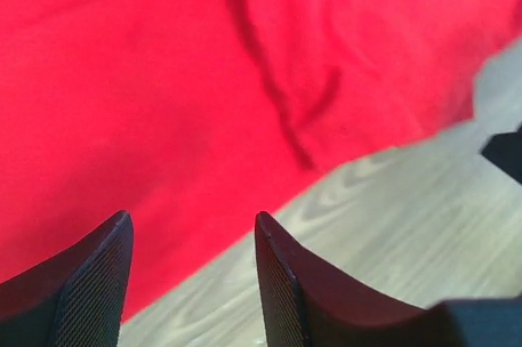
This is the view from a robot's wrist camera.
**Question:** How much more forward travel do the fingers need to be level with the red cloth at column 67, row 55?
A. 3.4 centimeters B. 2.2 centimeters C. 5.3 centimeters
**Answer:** C

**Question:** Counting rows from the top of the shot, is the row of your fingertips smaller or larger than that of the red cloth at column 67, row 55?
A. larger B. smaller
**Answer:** A

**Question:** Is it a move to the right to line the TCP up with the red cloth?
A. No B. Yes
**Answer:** A

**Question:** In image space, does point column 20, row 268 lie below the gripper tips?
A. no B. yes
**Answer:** B

